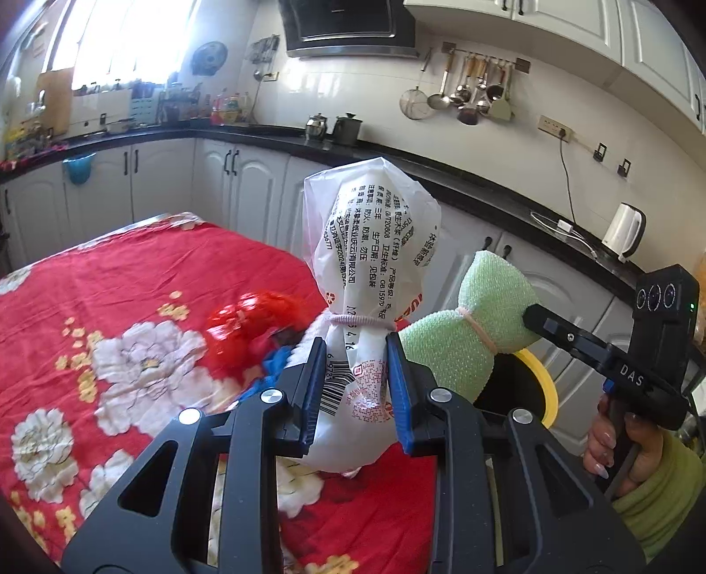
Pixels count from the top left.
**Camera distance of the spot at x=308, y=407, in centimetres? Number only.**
7.7

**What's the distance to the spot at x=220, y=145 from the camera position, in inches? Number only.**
45.1

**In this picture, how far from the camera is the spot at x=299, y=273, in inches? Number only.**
17.7

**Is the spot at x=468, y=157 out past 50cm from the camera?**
Yes

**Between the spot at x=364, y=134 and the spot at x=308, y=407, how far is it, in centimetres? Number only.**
148.1

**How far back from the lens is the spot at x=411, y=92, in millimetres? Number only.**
1054

